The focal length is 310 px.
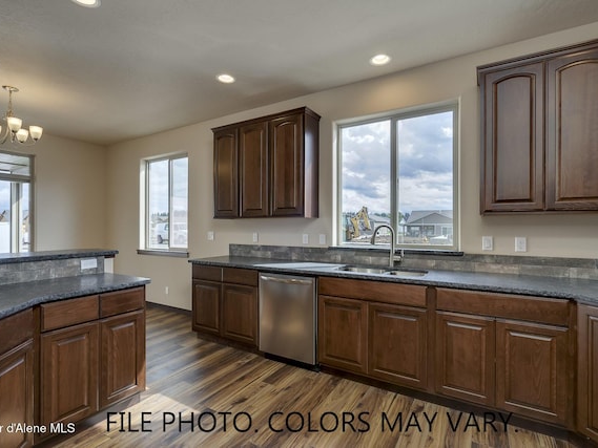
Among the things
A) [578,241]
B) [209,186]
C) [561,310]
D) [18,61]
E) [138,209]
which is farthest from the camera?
[138,209]

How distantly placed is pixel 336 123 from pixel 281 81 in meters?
0.72

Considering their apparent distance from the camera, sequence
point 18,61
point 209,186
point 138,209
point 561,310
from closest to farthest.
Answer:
1. point 561,310
2. point 18,61
3. point 209,186
4. point 138,209

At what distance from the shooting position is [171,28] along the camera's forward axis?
90.5 inches

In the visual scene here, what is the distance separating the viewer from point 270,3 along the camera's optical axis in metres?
2.04

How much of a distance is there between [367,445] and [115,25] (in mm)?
3264

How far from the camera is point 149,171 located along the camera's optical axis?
5.28 metres

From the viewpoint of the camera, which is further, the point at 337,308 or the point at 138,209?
the point at 138,209

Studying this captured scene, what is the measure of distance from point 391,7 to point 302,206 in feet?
5.83

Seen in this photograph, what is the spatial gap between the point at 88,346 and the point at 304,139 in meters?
2.44

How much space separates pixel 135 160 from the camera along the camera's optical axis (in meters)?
5.34

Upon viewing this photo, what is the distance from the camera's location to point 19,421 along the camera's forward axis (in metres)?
1.60

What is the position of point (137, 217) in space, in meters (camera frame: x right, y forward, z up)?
(-2.70, 5.26, 0.11)

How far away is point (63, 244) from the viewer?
207 inches

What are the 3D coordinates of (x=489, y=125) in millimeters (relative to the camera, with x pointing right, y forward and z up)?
(1428, 2318, 741)

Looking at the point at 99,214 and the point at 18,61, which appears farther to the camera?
the point at 99,214

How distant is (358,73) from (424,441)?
9.77 feet

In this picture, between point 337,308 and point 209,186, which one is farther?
point 209,186

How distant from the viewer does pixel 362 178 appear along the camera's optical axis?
3281 mm

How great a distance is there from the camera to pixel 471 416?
6.97 feet

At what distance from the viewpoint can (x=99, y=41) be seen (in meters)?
2.45

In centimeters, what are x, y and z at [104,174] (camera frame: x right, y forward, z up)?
(-357, 579, 91)

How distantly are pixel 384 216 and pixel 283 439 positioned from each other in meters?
2.09
